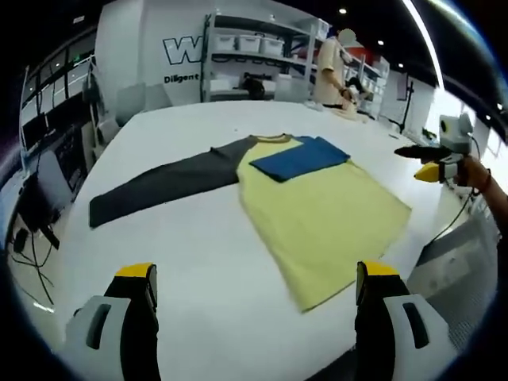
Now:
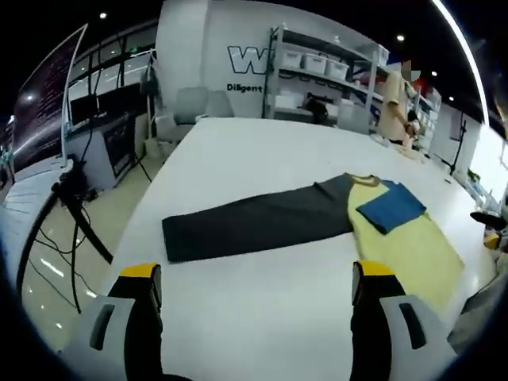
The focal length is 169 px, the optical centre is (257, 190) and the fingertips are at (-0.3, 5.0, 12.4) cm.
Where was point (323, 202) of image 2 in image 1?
[215, 162]
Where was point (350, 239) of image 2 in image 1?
[235, 189]
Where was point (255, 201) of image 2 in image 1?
[156, 171]
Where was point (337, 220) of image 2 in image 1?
[225, 174]
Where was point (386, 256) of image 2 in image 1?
[279, 202]
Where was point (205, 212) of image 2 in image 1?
[118, 188]
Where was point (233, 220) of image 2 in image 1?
[136, 188]
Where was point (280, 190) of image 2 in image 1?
[180, 159]
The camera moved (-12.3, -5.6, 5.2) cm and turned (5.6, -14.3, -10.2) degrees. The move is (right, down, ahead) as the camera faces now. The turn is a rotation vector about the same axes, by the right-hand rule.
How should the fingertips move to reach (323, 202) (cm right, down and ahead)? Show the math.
Same point in image 1: (215, 162)
Lens distortion: too large to triangulate
Depth by eye ~ 31.9 cm
Right of the camera ~ 13.1 cm
Down from the camera ~ 2.3 cm
Offset = (right, down, depth) - fingertips = (13.1, 2.3, 31.9) - (-0.3, 5.0, 12.4) = (13.4, -2.7, 19.5) cm
Between the fingers? no
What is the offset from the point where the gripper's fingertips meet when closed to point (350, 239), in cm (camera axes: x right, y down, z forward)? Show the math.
Same point in image 1: (235, 189)
Lens distortion: too large to triangulate
Depth by eye ~ 24.6 cm
Right of the camera ~ 15.7 cm
Down from the camera ~ 8.3 cm
Offset = (right, down, depth) - fingertips = (15.7, 8.3, 24.6) - (-0.3, 5.0, 12.4) = (16.0, 3.3, 12.2) cm
Between the fingers? no
